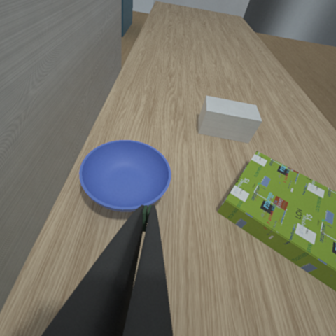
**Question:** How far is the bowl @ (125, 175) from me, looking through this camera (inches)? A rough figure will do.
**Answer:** About 11 in

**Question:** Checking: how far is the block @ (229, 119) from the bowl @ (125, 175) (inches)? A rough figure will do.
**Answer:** About 8 in

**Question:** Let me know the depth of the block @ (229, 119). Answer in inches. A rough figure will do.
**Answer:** About 14 in

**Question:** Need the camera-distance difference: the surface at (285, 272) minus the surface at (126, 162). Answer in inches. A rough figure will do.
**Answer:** About -2 in

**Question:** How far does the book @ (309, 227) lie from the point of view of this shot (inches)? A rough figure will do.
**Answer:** About 10 in

